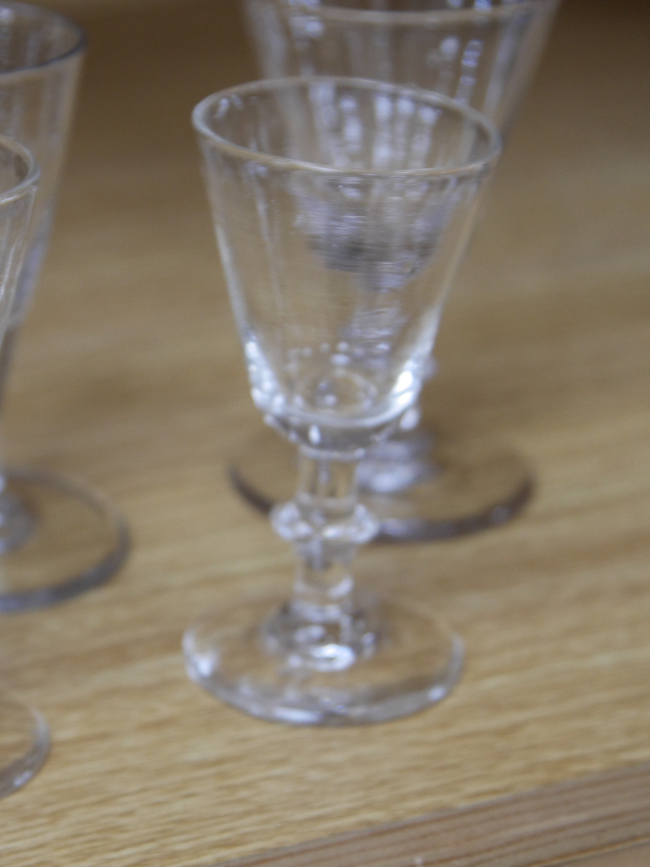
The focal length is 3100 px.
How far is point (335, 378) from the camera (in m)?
0.63
